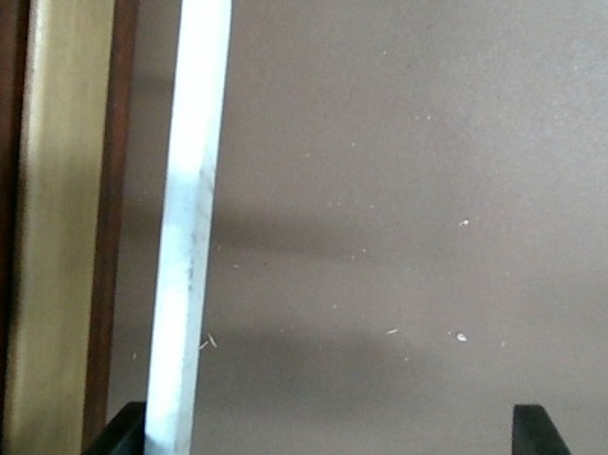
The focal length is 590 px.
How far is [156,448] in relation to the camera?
5.45 inches

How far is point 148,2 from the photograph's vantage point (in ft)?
0.94

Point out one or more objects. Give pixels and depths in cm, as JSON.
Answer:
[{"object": "handle", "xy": [180, 236], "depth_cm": 12.9}]

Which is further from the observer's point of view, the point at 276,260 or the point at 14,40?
the point at 276,260

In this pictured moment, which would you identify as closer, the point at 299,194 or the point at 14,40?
the point at 14,40

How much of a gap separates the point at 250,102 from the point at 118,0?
0.409ft

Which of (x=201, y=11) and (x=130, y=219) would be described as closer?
(x=201, y=11)

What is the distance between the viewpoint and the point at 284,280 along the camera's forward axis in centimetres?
29.0

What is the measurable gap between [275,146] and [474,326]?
128 millimetres

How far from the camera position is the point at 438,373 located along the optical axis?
0.925 ft

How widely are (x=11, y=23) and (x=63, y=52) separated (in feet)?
0.04

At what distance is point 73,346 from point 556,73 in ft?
0.73

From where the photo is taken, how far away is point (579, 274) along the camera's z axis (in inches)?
10.39

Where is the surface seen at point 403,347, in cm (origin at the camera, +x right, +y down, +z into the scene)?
(4.8, 5.8, 28.4)

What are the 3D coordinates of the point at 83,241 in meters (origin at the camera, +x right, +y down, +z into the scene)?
(-0.056, 0.003, 0.158)

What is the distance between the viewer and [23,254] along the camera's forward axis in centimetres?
13.8

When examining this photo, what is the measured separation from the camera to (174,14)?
0.28m

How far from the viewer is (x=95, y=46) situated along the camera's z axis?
0.15 m
